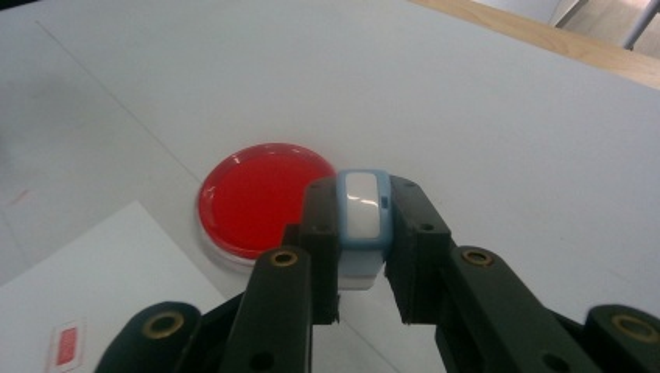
From the camera, how far is the point at (523,90)?
26.1 centimeters
how far behind the point at (159,235), depth-wise, is the point at (383,162)?
3.3 centimeters
Give the 3D distance separating the point at (83,198) and the point at (427,70).
26.2 centimeters
Is the distance from the camera to the point at (427,70) greater than the distance to the point at (83,198)? True or false?
true
What's the distance between the point at (383,162) and the point at (59,181)?
20.2 centimeters
Let me know the depth of the point at (59,181).
20.8 centimeters
